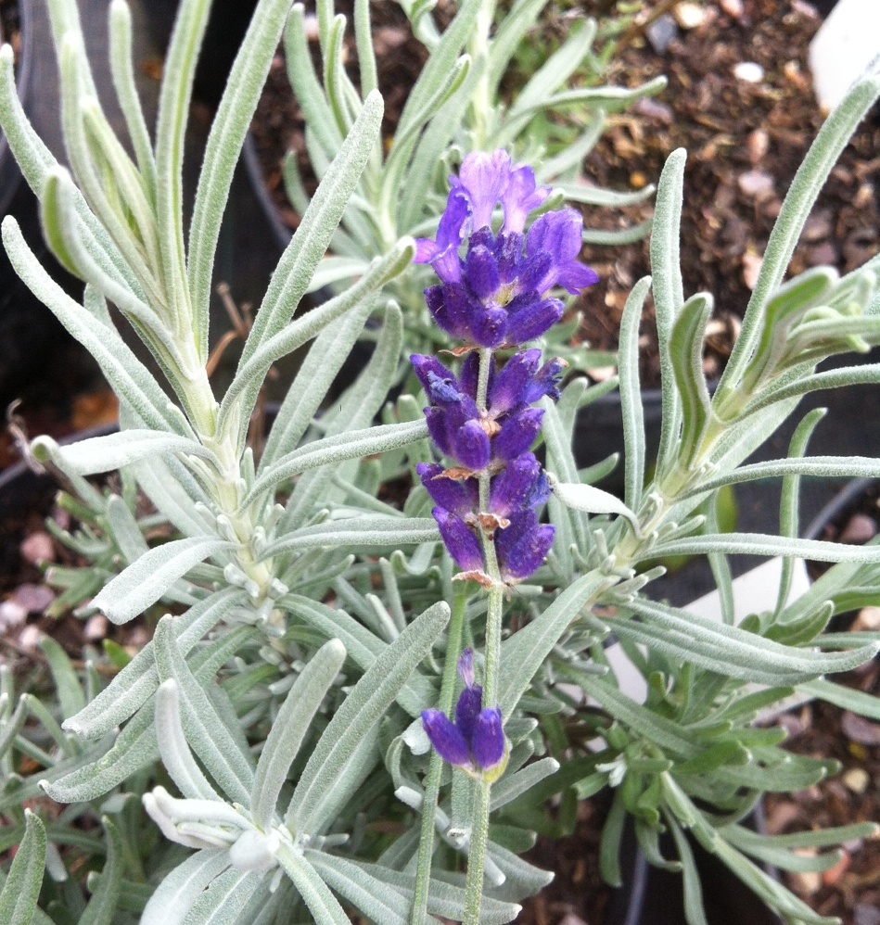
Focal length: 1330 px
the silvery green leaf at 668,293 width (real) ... 0.3 cm
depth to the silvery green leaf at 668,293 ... 14.0 cm
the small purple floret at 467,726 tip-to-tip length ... 1.1 cm
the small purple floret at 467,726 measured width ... 0.7 cm
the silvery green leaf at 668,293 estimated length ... 3.3 cm
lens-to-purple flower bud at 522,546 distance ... 12.9 cm
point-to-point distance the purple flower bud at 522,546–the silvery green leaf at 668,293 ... 3.2 cm
